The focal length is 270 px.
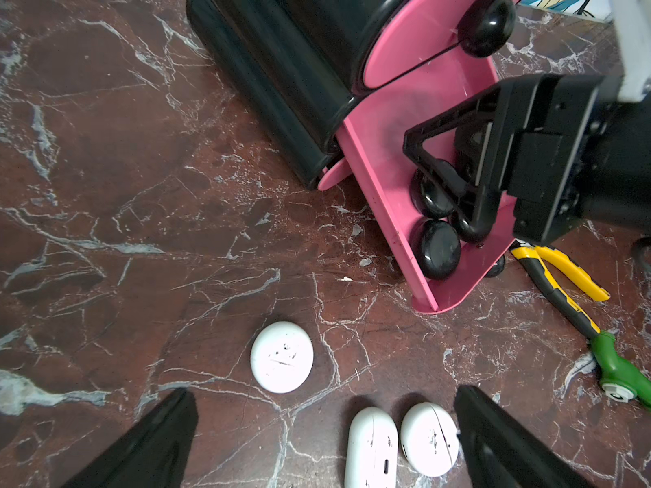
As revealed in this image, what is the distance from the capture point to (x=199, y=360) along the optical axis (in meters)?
0.215

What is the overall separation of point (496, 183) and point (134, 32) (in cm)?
35.5

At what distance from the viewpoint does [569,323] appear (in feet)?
1.044

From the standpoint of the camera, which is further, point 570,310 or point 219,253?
point 570,310

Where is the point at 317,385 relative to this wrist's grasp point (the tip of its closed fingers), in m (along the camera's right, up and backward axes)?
(-0.006, -0.062, -0.137)

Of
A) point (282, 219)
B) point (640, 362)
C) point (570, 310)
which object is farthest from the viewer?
point (640, 362)

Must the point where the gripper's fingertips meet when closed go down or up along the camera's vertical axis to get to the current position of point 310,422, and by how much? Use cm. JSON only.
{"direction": "down", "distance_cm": 8.6}

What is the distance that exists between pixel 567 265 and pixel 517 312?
87mm

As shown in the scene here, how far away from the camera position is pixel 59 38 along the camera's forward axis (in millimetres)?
254

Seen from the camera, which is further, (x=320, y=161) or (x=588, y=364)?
(x=588, y=364)

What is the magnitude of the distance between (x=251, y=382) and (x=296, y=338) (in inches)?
1.96

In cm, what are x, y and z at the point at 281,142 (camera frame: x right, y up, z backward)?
(-3.9, 8.5, -24.3)

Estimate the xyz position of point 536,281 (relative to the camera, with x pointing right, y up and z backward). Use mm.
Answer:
(241, -40, -312)

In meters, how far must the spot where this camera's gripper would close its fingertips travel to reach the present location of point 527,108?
0.137

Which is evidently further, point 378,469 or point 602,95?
point 378,469

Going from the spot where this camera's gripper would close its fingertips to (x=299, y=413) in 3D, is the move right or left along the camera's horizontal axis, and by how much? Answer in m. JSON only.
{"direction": "left", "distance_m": 0.021}

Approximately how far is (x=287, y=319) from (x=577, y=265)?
369 millimetres

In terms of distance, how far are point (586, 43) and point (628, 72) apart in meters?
0.590

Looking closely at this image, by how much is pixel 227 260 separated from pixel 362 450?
17.8cm

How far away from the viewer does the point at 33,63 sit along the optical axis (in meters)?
0.242

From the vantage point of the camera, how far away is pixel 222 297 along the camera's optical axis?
9.12 inches

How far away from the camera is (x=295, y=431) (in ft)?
0.720

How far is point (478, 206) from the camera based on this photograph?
0.472ft

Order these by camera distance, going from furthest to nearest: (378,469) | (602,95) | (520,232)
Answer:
(378,469), (520,232), (602,95)

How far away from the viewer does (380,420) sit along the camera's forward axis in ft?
0.713

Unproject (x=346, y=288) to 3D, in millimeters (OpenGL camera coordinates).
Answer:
(20, -39, -261)

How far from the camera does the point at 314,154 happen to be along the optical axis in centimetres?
22.7
